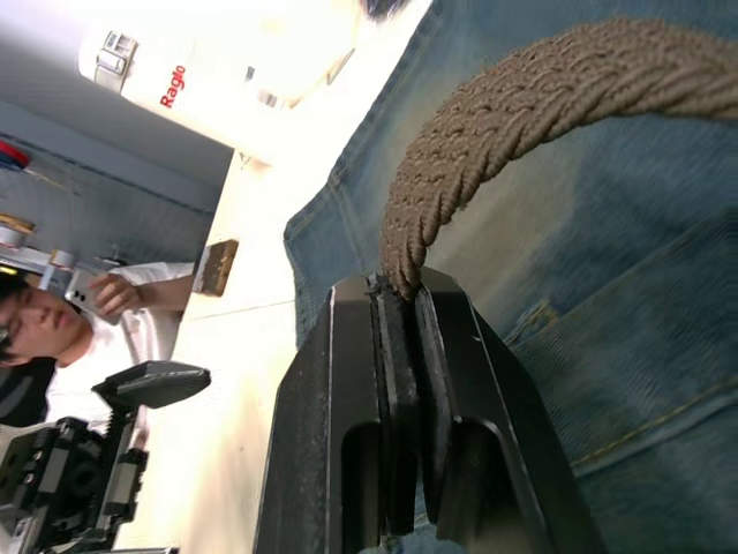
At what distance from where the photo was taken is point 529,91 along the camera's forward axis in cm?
6.4

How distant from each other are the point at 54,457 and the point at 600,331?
249 mm

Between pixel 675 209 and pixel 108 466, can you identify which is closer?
pixel 675 209

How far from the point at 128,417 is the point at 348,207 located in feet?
0.67

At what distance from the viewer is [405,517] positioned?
0.07m

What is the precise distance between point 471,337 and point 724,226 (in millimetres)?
95

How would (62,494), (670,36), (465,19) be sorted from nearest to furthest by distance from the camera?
(670,36)
(62,494)
(465,19)

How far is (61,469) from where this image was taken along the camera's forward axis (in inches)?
8.45

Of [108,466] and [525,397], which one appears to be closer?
[525,397]

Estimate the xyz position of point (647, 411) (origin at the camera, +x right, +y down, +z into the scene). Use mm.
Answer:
(74, 37, 118)

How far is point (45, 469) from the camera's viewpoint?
0.21m

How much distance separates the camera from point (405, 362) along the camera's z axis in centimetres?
6.5

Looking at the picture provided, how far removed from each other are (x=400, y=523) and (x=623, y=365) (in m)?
0.09

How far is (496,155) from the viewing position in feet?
0.21

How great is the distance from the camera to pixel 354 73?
1.457 feet

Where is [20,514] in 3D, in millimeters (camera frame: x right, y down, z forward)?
(-163, 113, 207)

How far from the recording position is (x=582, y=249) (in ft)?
0.51

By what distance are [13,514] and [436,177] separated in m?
0.26

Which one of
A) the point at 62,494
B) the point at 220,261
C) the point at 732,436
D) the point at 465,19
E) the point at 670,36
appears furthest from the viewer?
the point at 220,261

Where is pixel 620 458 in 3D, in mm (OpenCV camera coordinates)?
(68, 50, 120)

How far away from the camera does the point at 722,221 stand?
0.12 metres

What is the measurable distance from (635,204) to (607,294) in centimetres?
3.1

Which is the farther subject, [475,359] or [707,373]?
[707,373]
